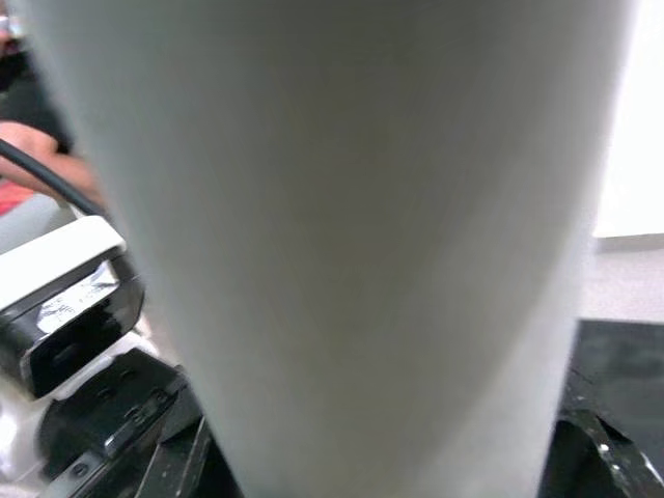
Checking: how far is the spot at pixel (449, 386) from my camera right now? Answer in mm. 53 millimetres
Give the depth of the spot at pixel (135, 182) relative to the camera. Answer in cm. 4.7 centimetres
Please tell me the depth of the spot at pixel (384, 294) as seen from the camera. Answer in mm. 45 millimetres
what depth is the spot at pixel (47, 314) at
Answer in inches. 4.6 inches
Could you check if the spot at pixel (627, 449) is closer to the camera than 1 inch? no
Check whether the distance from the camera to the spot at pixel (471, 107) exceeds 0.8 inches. yes
